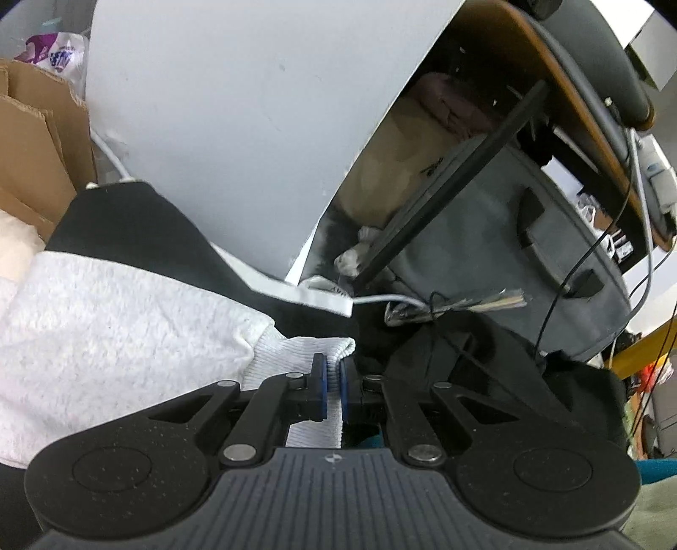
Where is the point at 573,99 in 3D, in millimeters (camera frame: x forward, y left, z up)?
(197, -223, 179)

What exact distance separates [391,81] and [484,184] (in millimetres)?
264

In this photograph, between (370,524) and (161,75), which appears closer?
(370,524)

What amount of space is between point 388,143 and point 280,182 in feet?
0.936

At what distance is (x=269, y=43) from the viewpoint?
0.475 feet

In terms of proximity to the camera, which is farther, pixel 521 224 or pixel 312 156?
pixel 521 224

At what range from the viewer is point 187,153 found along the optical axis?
0.207 metres

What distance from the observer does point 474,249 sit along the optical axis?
39.5 cm

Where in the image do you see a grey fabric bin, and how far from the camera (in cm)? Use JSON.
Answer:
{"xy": [507, 253], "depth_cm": 37.4}

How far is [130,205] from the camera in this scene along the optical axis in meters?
0.184

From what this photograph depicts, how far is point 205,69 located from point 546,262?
42.8 centimetres

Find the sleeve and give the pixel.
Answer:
[105,330]

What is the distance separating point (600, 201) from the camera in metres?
0.338

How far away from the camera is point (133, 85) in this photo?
0.158 m

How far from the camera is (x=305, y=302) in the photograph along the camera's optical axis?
22.9cm

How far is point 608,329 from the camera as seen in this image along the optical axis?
36.1 centimetres

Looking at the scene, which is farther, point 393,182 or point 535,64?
point 393,182

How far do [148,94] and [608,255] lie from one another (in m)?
0.568

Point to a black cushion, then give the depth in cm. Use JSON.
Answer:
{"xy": [139, 229], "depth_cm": 18.6}

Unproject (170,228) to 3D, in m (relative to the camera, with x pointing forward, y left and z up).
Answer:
(0.198, 0.120, 0.041)
